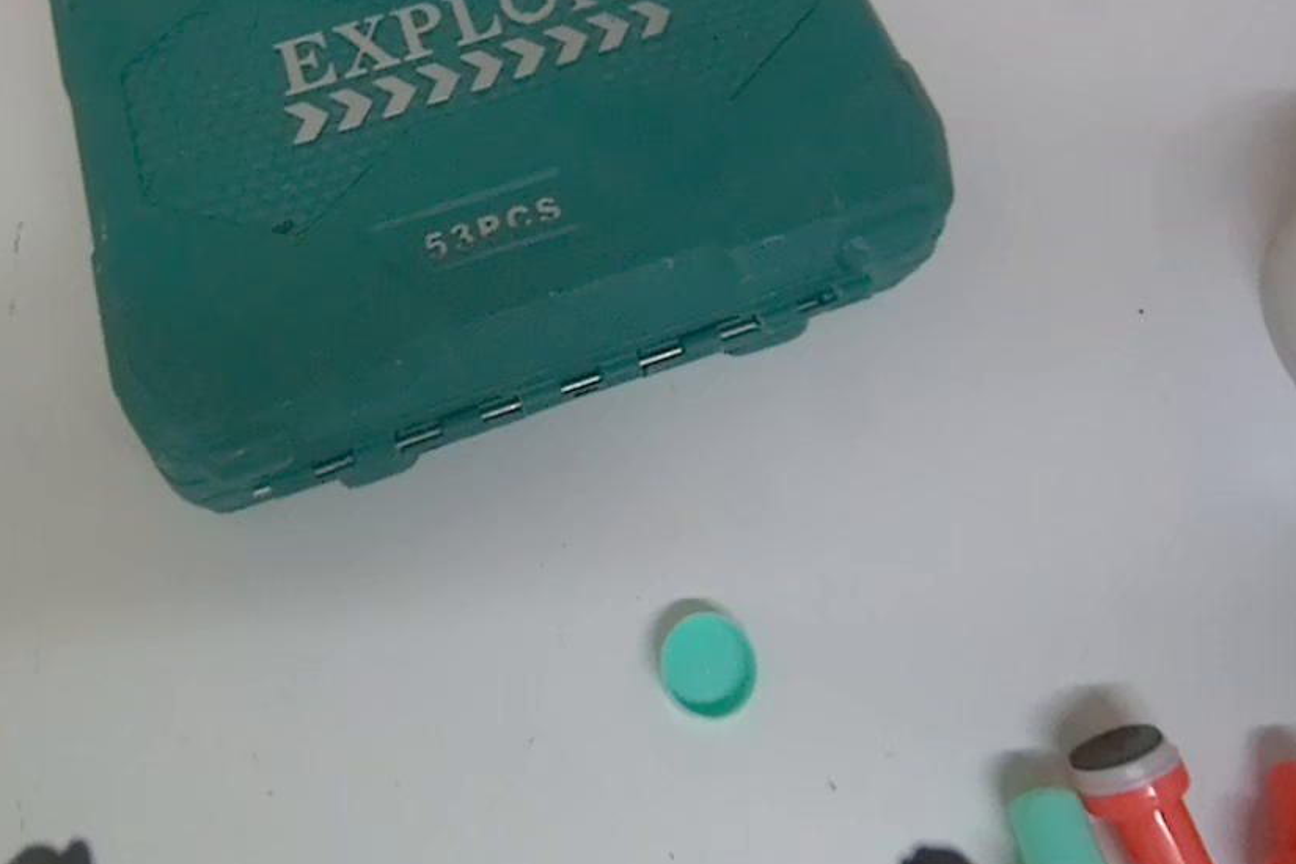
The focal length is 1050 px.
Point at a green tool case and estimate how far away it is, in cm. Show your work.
Location: (494, 153)
Edges: (91, 232), (879, 20)
Span in the image = sqrt((879 - 91)^2 + (232 - 20)^2) = 816 px
True span: about 23.8 cm
Distance from the camera = focal length * true span / span in the image = 1050 * 23.8 / 816 = 30.6 cm
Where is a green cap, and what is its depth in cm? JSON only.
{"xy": [712, 662], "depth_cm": 29.4}
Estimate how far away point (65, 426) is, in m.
0.330
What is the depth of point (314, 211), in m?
0.297
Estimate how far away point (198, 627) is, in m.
0.305
